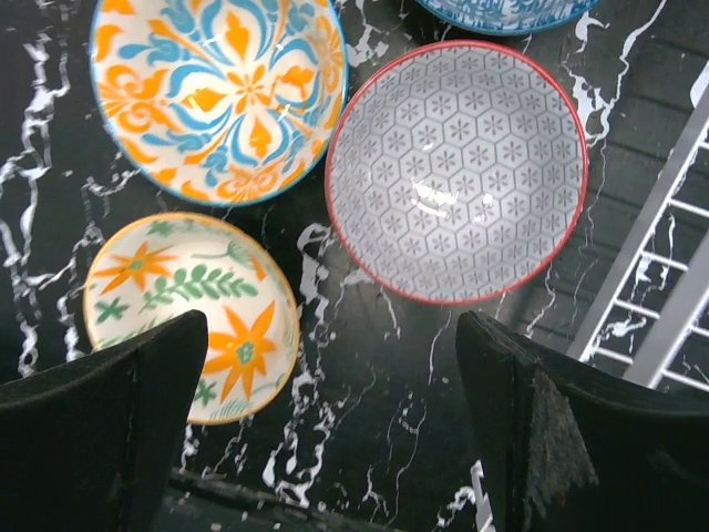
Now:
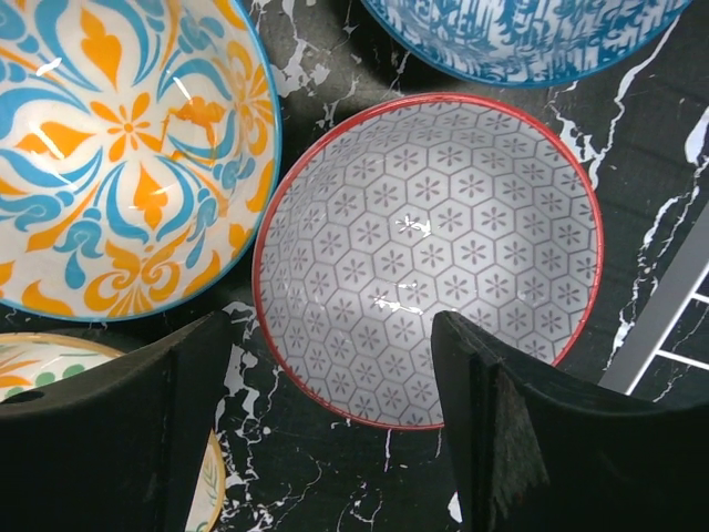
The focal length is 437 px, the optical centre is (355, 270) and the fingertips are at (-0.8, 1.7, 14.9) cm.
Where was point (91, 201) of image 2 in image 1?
[222, 140]
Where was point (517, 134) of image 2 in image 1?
[515, 70]
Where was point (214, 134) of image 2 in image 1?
[305, 91]
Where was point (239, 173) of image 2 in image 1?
[320, 111]
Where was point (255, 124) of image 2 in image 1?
[331, 71]
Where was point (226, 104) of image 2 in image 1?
[314, 68]
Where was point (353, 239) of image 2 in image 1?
[403, 170]
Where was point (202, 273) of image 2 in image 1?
[292, 173]
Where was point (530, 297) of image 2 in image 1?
[539, 209]
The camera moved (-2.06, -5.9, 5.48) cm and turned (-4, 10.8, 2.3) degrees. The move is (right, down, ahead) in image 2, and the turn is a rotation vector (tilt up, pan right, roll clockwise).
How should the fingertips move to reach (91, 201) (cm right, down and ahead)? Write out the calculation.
Same point in image 1: (222, 140)
Lens distortion: small
With the camera's turn undone = (222, 140) rotated by (4, -10.8, -2.3) degrees = (114, 101)
Disparity in y = 101 - 201 = -100 px
Pixels from centre = 101 - 270 = -169 px
Depth = (focal length · move down - pixels from centre · move ahead) / disparity = (437 · (-5.9) - (-169) · 5.48) / (-100) = (-2578.3 - (-926.12)) / (-100) = -1652.18 / (-100) = 16.5 cm
Right of the camera = (x - centre x) · depth / focal length = (91 - 355) · 16.5 / 437 = -10.0 cm
Down from the camera = (y - centre y) · depth / focal length = (201 - 270) · 16.5 / 437 = -2.6 cm
Offset = (right, down, depth) - fingertips = (-10.0, -2.6, 16.5) - (-0.8, 1.7, 14.9) = (-9.2, -4.3, 1.6) cm
Between the fingers? no
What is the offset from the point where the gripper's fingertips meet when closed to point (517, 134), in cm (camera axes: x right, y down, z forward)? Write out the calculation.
Same point in image 1: (515, 70)
Lens distortion: small
With the camera's turn undone = (515, 70) rotated by (4, -10.8, -2.3) degrees = (422, 38)
Disparity in y = 38 - 134 = -96 px
Pixels from centre = 38 - 270 = -232 px
Depth = (focal length · move down - pixels from centre · move ahead) / disparity = (437 · (-5.9) - (-232) · 5.48) / (-96) = (-2578.3 - (-1271.36)) / (-96) = -1306.94 / (-96) = 13.6 cm
Right of the camera = (x - centre x) · depth / focal length = (517 - 355) · 13.6 / 437 = 5.0 cm
Down from the camera = (y - centre y) · depth / focal length = (134 - 270) · 13.6 / 437 = -4.2 cm
Offset = (right, down, depth) - fingertips = (5.0, -4.2, 13.6) - (-0.8, 1.7, 14.9) = (5.8, -5.9, -1.3) cm
Between the fingers? no
